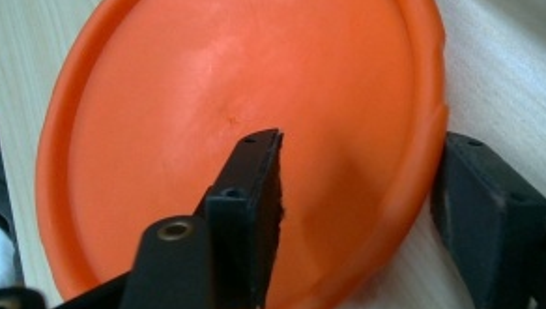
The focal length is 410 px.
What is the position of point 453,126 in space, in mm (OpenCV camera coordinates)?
(50, -8, 109)

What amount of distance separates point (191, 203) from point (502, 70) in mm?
98

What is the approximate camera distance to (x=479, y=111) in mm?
106

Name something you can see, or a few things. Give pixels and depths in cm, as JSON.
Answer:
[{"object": "plate", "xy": [230, 75], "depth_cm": 14.6}]

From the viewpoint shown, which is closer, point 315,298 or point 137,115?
point 315,298

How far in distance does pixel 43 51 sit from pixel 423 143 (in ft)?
0.717

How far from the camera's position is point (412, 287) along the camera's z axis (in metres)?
0.104

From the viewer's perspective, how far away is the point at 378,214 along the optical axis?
9.2 centimetres

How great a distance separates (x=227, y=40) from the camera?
149mm

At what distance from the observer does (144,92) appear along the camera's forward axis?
0.163 m

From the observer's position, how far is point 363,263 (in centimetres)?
9.1

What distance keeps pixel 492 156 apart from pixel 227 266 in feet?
0.178

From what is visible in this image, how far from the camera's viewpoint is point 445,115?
0.085 meters

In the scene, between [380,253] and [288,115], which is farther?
[288,115]

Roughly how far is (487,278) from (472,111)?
2.11 inches

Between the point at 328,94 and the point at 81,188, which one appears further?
the point at 81,188

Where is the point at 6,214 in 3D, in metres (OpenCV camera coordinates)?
(-0.187, 0.042, 0.312)

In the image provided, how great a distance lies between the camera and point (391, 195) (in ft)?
0.299
